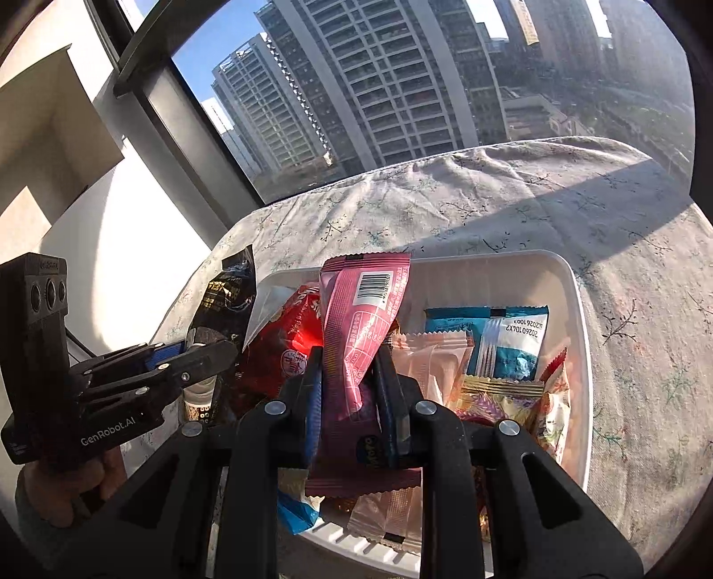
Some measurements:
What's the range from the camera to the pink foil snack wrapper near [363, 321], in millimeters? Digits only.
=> 108
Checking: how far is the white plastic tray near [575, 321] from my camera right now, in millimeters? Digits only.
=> 112
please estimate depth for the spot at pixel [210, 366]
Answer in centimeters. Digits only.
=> 14.2
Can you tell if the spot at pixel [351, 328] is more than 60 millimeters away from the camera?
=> yes
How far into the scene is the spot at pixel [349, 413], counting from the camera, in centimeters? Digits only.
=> 9.1
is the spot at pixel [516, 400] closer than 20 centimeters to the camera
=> yes
